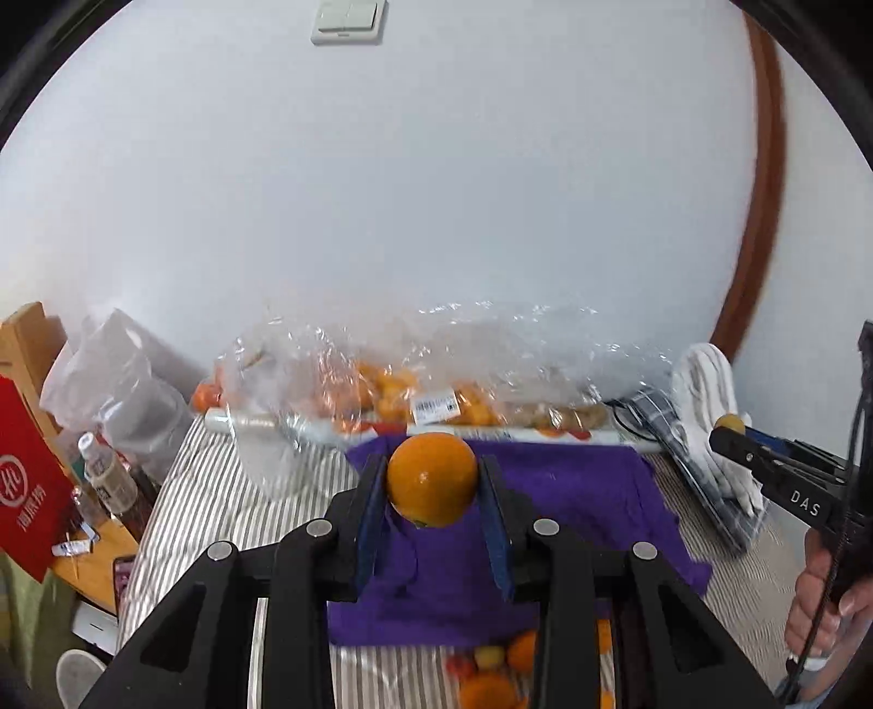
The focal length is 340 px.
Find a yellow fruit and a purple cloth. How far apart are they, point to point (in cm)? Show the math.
Yellow fruit: pixel (431, 478), depth: about 10.2 cm
Purple cloth: pixel (431, 592), depth: about 24.0 cm
Gap in the image plane: about 14.7 cm
Depth gap = 24.0 - 10.2 = 13.8 cm
Distance = sqrt(gap in the image plane^2 + depth gap^2) = sqrt(14.7^2 + 13.8^2) = 20.2 cm
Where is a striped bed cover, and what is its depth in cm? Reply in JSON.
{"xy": [207, 500], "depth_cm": 27.1}
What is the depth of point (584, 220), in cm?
40.0
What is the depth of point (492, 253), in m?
0.416
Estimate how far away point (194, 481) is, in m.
0.285
